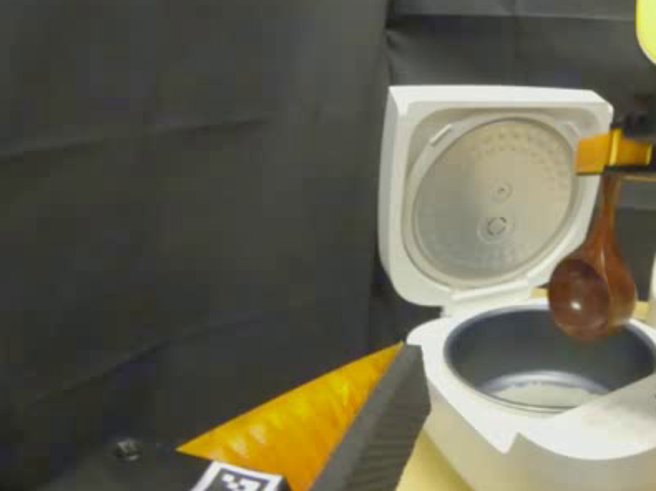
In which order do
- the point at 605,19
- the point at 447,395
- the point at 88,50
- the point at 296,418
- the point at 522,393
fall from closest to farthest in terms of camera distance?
the point at 296,418 → the point at 447,395 → the point at 522,393 → the point at 88,50 → the point at 605,19

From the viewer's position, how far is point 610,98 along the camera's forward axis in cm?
87.6

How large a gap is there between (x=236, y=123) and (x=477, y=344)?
59.5 cm

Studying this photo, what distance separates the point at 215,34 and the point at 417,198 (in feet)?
1.817

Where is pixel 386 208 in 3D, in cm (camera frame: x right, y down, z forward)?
(5.5, -4.0, 49.9)

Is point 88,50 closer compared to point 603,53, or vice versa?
point 88,50

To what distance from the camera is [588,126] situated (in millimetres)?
504

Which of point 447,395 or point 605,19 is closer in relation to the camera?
point 447,395

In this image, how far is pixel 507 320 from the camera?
0.576m

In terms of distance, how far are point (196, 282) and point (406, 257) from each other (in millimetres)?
520

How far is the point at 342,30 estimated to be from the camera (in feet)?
3.261

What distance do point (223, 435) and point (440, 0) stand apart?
1123 mm

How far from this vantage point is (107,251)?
81.5 cm

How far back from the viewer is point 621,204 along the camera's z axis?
916 mm

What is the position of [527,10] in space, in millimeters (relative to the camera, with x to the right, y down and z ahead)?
(382, -536, 909)

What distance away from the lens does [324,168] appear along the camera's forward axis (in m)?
1.065

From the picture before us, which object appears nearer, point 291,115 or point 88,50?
point 88,50

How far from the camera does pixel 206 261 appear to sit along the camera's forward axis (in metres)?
0.946

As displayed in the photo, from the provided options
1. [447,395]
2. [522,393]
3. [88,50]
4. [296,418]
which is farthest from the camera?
[88,50]

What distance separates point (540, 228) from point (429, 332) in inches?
7.55

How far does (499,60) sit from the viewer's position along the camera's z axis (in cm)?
97.5

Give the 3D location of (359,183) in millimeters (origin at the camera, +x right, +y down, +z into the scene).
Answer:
(68, -150, 1132)

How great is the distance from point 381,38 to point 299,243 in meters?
0.522
